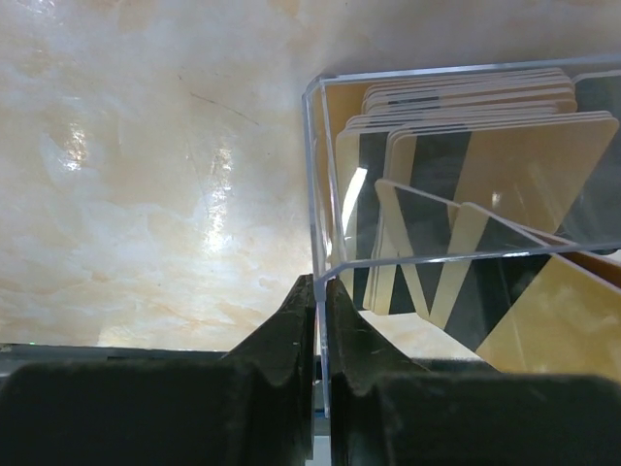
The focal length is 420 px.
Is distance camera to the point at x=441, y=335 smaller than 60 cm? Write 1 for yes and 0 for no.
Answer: 1
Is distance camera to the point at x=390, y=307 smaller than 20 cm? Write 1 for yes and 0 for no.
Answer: 1
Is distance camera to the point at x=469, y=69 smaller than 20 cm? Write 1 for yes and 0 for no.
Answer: 1
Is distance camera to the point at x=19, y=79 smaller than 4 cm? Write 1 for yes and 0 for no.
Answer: 0
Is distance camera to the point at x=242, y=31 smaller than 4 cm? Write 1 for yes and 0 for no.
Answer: 0
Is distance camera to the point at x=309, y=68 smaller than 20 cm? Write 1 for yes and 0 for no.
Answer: 1
